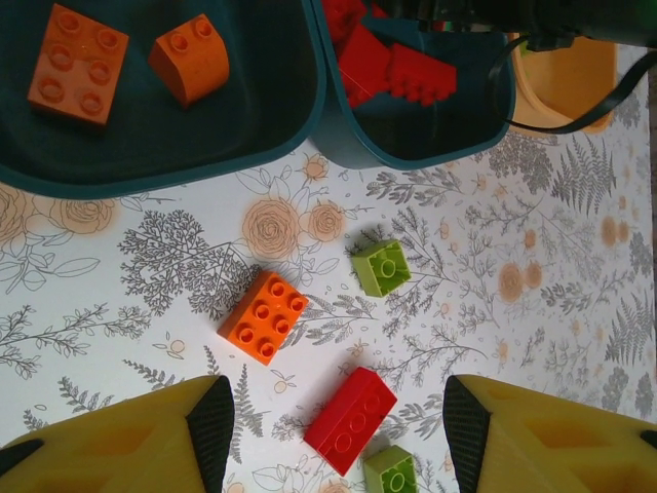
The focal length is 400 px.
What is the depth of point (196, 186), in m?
0.24
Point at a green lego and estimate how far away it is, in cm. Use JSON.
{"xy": [382, 267], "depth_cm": 28.2}
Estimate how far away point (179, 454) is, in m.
0.07
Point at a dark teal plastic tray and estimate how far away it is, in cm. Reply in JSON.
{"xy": [156, 144], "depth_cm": 22.1}
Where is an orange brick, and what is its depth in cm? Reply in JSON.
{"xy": [83, 51], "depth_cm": 18.7}
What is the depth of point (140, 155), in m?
0.22
